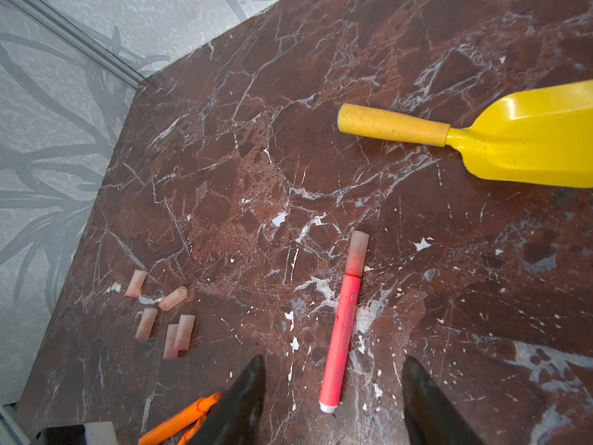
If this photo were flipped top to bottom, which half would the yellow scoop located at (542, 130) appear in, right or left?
right
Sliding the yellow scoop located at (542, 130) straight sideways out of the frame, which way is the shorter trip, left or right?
right
